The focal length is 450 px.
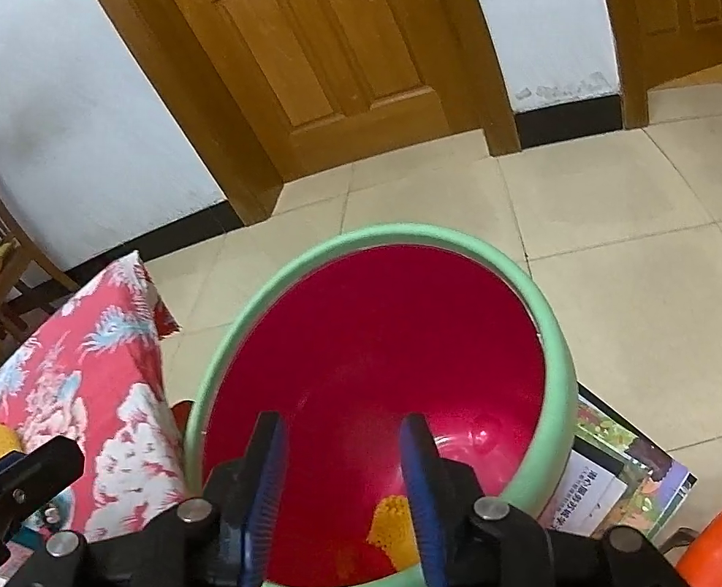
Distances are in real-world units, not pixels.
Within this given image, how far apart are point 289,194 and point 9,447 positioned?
4.742 ft

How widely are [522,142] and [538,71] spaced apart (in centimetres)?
23.5

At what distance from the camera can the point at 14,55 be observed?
1075 mm

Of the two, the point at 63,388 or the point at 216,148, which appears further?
the point at 216,148

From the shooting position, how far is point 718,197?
0.85m

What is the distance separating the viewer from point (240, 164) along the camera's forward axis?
4.809ft

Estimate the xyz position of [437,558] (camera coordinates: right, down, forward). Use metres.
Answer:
(0.015, 0.049, 0.073)

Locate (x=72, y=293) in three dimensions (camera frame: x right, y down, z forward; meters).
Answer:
(-1.447, -0.012, 1.927)

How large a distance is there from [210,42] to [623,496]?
5.255 ft

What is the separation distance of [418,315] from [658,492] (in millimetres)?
292

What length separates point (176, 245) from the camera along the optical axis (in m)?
1.69

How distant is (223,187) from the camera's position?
1475 mm

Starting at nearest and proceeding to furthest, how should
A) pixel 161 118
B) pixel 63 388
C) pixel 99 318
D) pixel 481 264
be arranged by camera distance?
pixel 481 264 < pixel 63 388 < pixel 99 318 < pixel 161 118

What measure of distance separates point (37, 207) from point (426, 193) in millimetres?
1626

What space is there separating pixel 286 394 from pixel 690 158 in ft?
4.10

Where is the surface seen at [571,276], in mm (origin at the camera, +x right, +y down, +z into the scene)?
(453, -39, 891)

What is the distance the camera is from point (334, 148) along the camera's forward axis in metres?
1.57

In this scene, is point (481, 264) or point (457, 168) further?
point (457, 168)

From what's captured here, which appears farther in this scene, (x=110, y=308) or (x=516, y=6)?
(x=516, y=6)

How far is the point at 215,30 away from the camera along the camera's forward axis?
1.26m

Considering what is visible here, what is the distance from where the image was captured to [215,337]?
1235 mm

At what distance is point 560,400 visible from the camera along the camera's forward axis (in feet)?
0.59

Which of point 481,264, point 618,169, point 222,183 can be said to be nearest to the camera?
point 481,264
